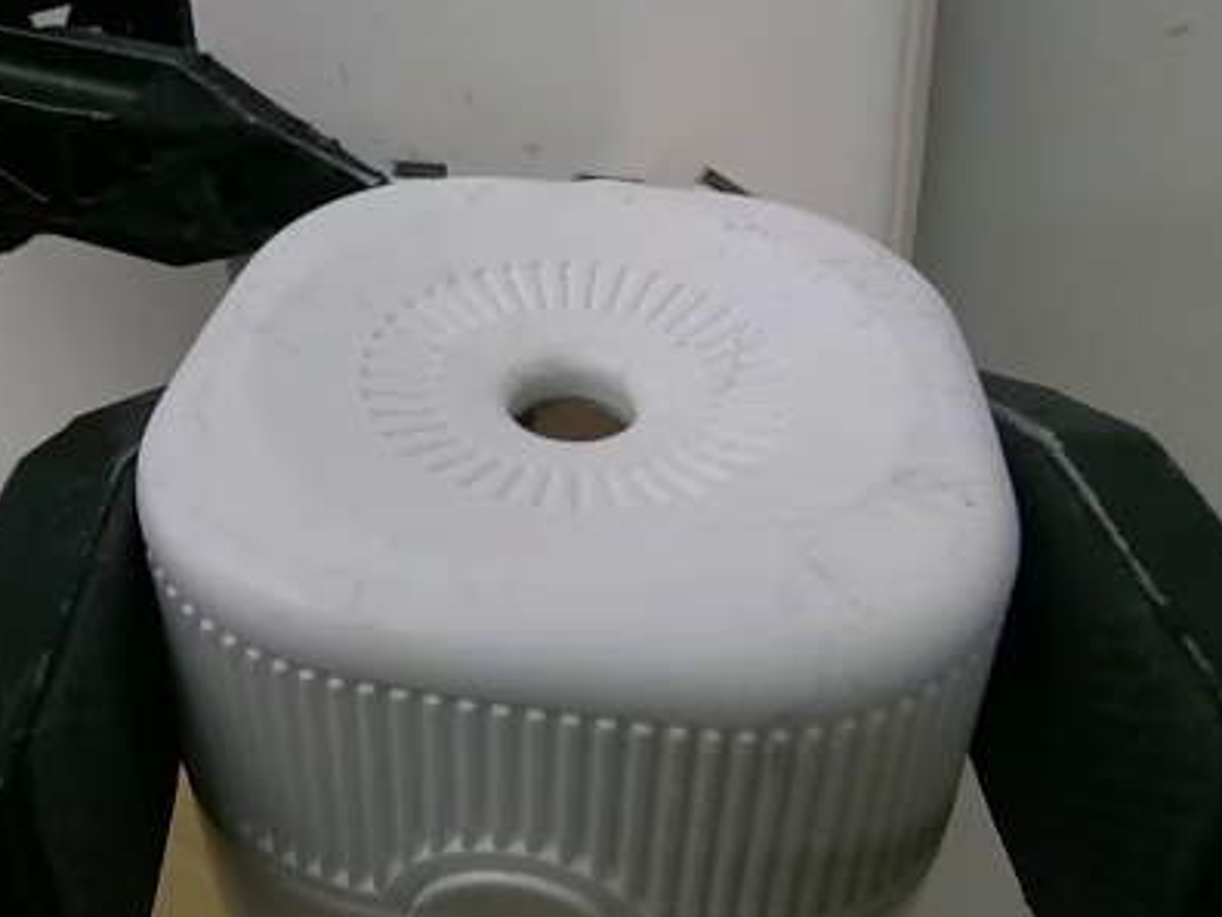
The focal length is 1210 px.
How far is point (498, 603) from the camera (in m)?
0.07
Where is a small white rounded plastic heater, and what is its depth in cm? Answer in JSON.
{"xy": [581, 517], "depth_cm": 7.1}
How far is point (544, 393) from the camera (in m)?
0.09
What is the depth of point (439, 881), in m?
0.07
